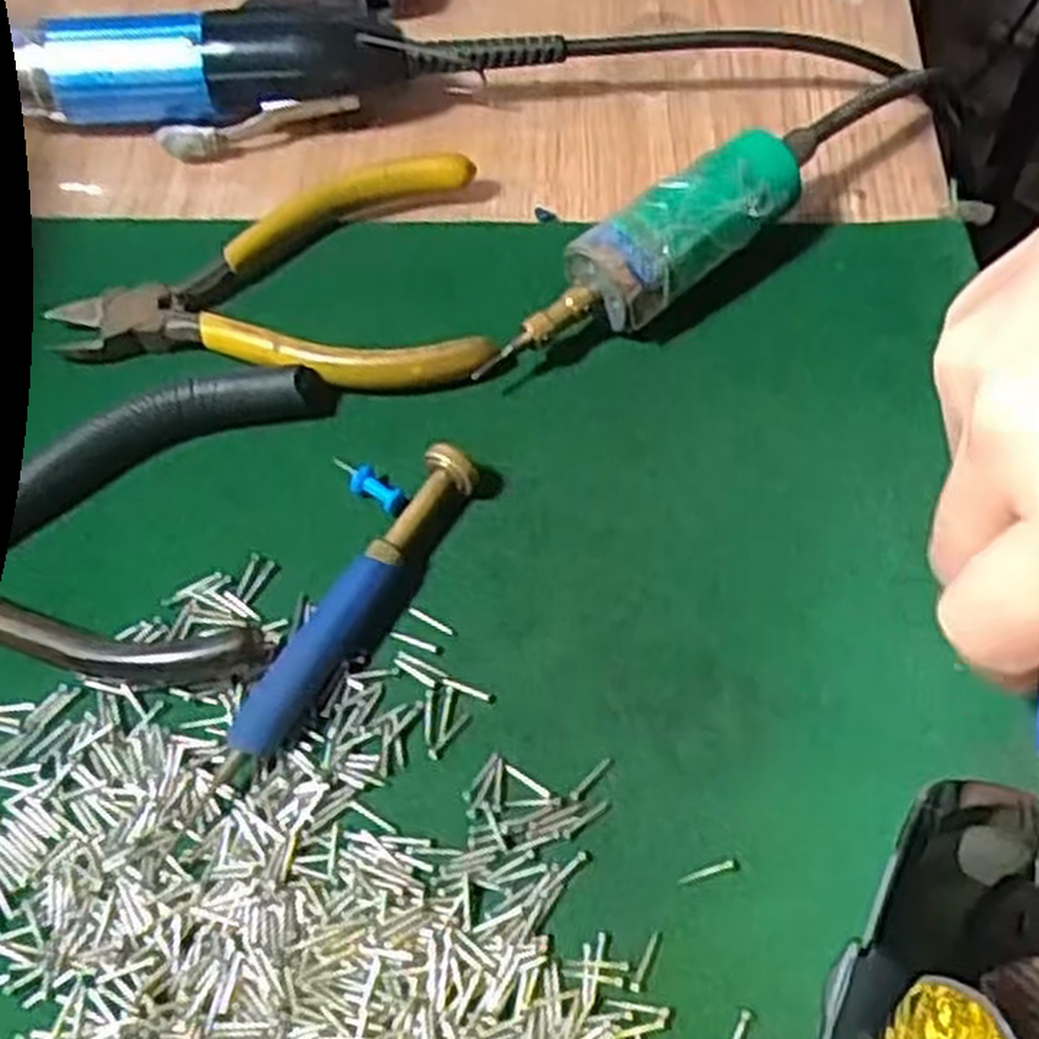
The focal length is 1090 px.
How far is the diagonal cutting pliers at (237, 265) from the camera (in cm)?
31.1
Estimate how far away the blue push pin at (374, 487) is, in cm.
27.7
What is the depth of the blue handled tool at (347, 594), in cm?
25.5
